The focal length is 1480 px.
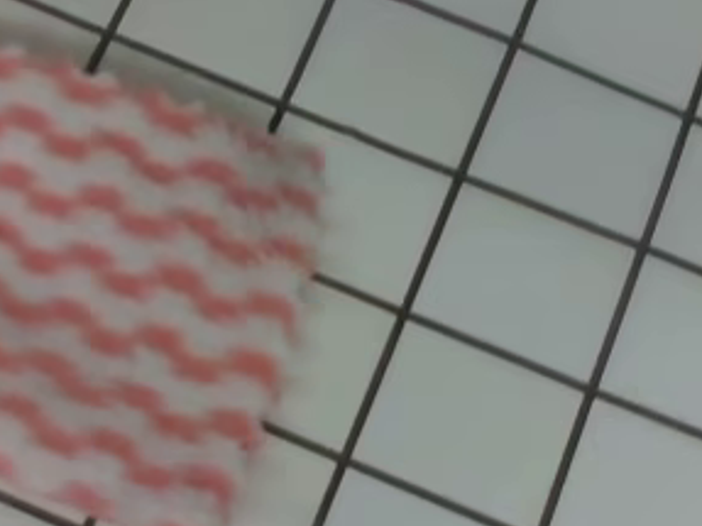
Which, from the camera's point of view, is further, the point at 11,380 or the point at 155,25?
the point at 155,25

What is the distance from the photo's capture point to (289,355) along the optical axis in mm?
341

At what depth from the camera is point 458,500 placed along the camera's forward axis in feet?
1.093

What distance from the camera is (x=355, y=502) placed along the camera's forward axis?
12.96 inches

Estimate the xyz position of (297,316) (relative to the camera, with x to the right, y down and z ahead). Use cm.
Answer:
(-1.2, 1.2, 34.6)

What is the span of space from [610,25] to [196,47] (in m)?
0.105

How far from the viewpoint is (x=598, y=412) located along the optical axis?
0.347 metres

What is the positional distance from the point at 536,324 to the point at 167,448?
93 mm

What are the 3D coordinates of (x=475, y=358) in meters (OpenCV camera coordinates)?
(0.029, 0.022, 0.349)

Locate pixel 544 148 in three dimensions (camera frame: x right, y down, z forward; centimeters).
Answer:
(4.7, -2.8, 37.5)

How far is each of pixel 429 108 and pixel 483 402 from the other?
77 mm

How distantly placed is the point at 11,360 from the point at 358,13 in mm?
126

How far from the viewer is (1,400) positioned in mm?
324

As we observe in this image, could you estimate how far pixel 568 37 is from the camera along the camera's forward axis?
0.388 metres

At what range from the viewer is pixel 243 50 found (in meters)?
0.373

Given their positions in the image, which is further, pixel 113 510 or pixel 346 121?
pixel 346 121

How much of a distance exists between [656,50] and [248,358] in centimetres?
13.5

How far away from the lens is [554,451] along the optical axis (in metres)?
0.342

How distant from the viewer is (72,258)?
34.2 cm

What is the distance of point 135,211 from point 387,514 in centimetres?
9.2
